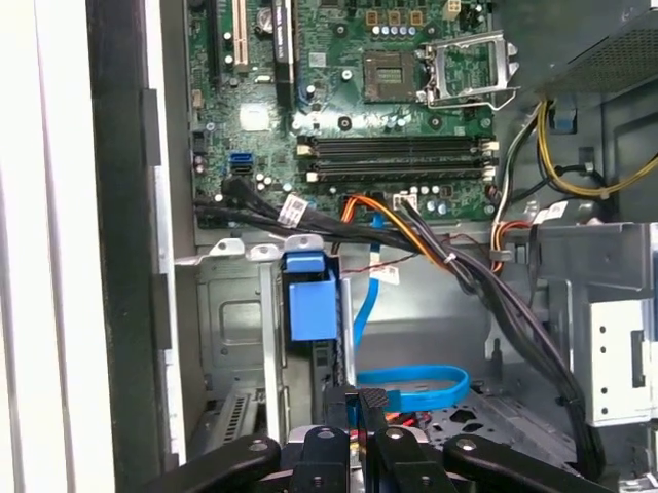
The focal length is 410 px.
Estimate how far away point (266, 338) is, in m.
0.187
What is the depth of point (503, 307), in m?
0.249
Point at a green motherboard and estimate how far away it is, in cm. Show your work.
Pixel: (323, 125)
Edges: (191, 110), (490, 110)
Size in pixels = 490 − 191 = 299 px
True size ≈ 24.3 cm
Distance from the camera = focal length × true size ÷ size in pixels = 410 × 24.3 ÷ 299 = 33.3 cm
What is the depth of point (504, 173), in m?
0.339
